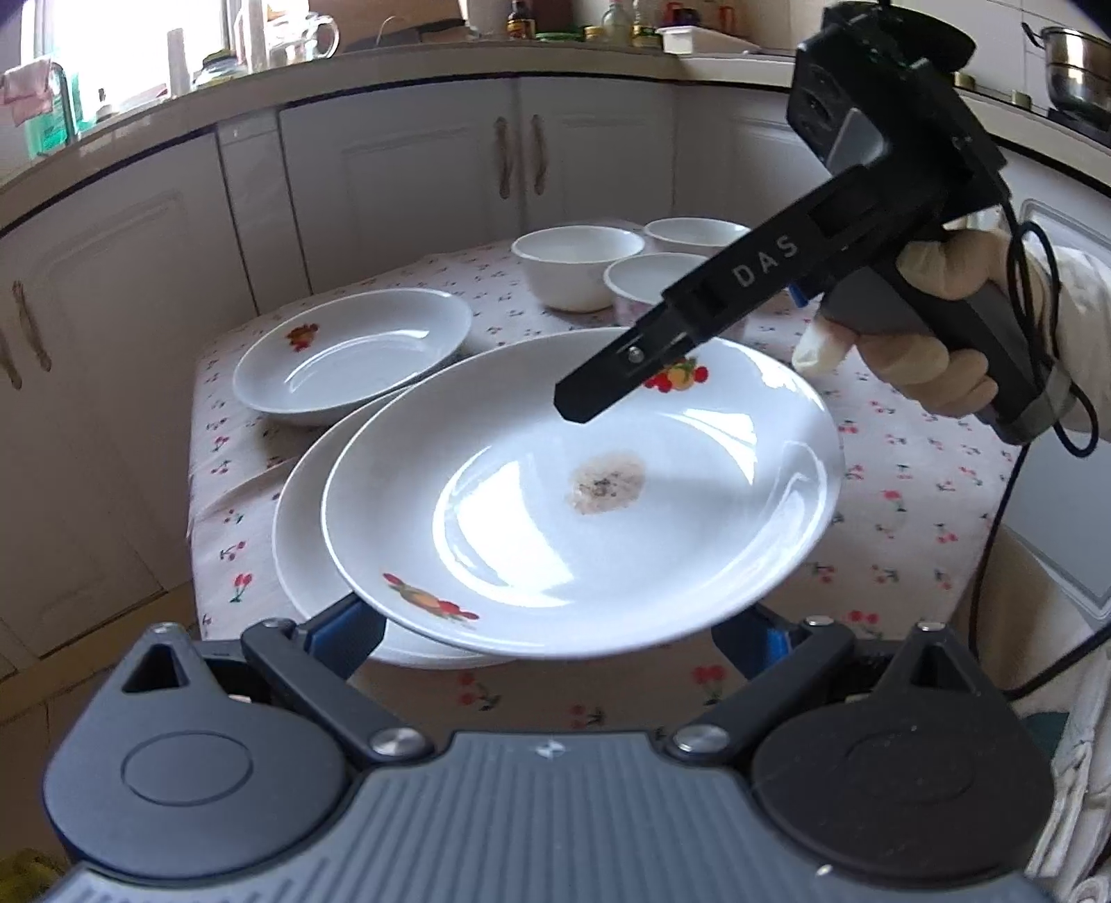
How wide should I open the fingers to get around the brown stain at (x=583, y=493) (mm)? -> approximately 27 mm
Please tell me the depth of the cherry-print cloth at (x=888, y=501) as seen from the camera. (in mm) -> approximately 236 mm
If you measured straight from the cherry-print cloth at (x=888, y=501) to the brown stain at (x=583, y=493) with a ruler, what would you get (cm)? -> approximately 17.8 cm
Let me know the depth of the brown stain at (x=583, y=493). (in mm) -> approximately 183 mm
